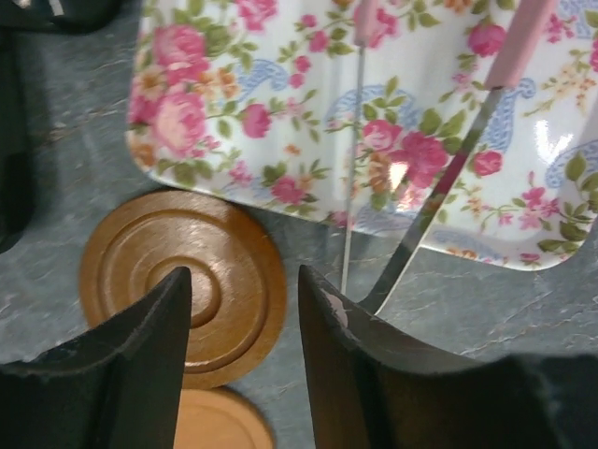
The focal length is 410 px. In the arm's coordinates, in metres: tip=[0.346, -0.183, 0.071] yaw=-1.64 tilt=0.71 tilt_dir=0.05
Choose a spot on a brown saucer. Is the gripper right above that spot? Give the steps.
Brown saucer: pixel (171, 229)
Where the gripper would land: (255, 244)
Offset right in the picture ≈ -0.043 m
Offset up in the picture ≈ 0.007 m
Picture right, in the arm's axes = (cos(yaw), sin(yaw)) = (cos(-1.64), sin(-1.64)) = (-0.069, -0.998)
Picture up, in the arm's axes = (-sin(yaw), cos(yaw)) = (0.998, -0.069)
Move = offset right × picture right + offset up × picture up = -0.043 × (-0.069, -0.998) + 0.007 × (0.998, -0.069) = (0.010, 0.042) m
Target = tip + move = (0.346, -0.183) + (0.010, 0.042) = (0.356, -0.141) m
Length of the move = √(0.010² + 0.042²) = 0.043 m
Lined up (within 0.02 m)? 0.043 ≥ 0.02, so no
